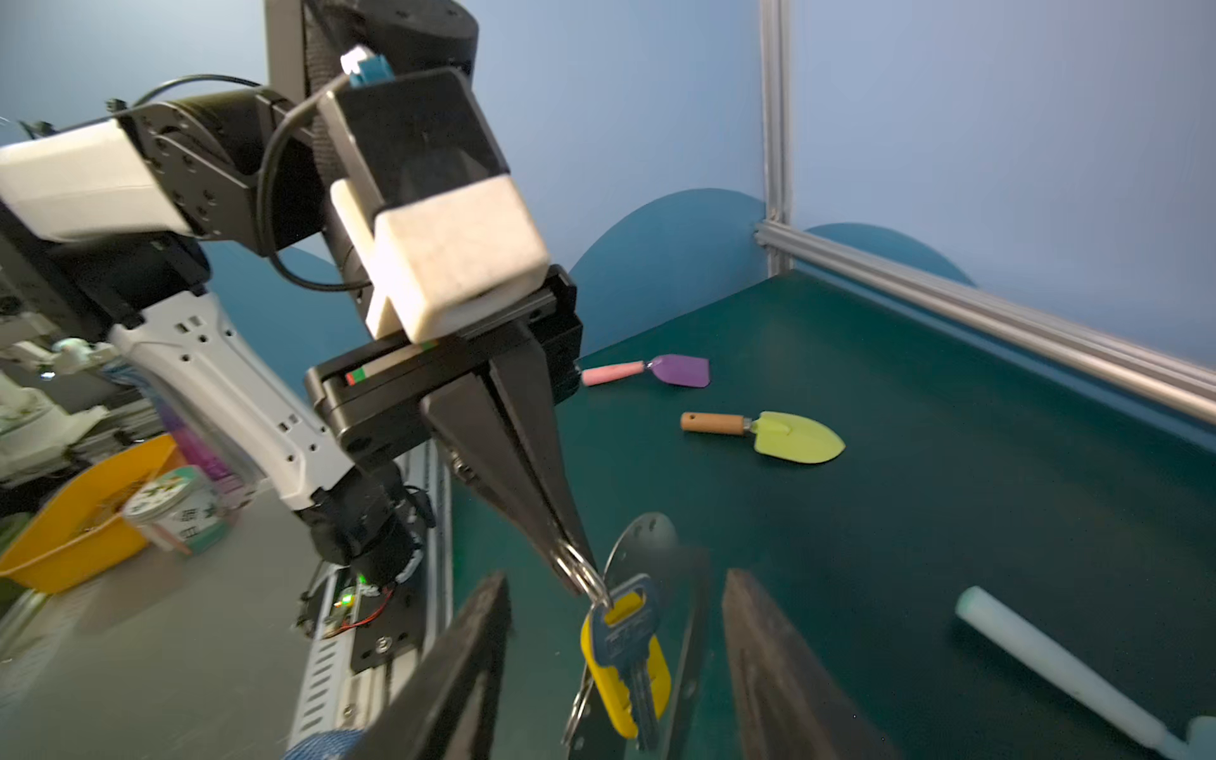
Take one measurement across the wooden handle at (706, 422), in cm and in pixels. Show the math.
True span ~ 8.1 cm
Edges: (680, 420), (746, 426)
Span in pixels = sqrt((746 - 680)**2 + (426 - 420)**2) = 66 px
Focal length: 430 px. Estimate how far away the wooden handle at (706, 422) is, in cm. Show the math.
Depth = focal length * true span / span in pixels = 430 * 8.1 / 66 = 52.8 cm
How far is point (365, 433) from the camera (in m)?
0.13
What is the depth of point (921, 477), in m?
0.44
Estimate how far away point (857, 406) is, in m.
0.53
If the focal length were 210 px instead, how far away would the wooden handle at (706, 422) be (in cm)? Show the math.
Depth = focal length * true span / span in pixels = 210 * 8.1 / 66 = 25.8 cm
